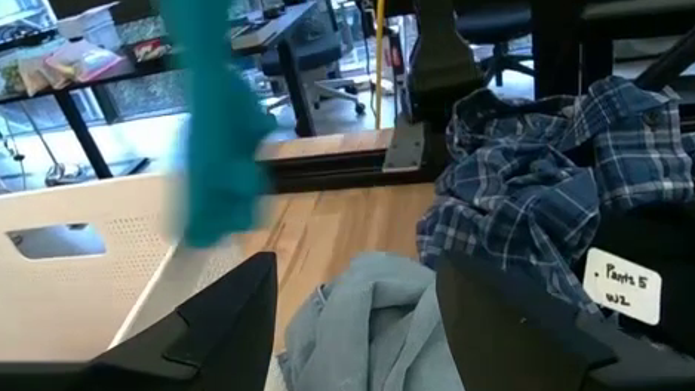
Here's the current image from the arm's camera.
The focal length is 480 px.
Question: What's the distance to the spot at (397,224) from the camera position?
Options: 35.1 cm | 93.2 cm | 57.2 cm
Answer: 57.2 cm

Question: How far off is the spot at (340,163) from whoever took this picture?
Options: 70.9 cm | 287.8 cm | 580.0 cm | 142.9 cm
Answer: 70.9 cm

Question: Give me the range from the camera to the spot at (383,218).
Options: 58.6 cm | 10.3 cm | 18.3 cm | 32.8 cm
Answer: 58.6 cm

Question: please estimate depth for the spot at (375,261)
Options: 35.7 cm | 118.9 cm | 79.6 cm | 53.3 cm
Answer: 35.7 cm

